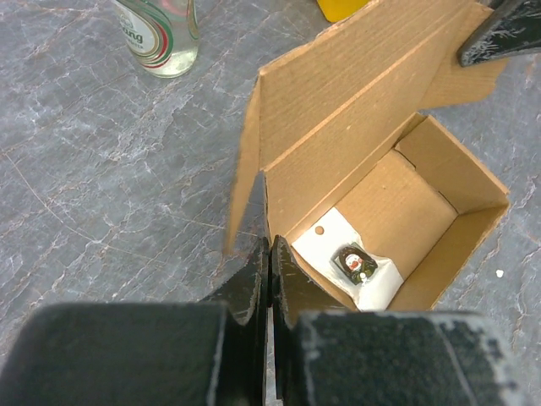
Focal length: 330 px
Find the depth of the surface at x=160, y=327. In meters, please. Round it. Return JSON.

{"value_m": 0.03}

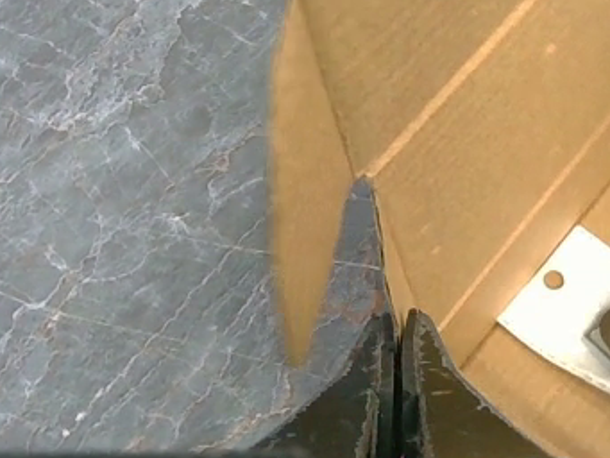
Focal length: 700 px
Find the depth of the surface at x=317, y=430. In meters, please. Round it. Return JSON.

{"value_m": 0.09}

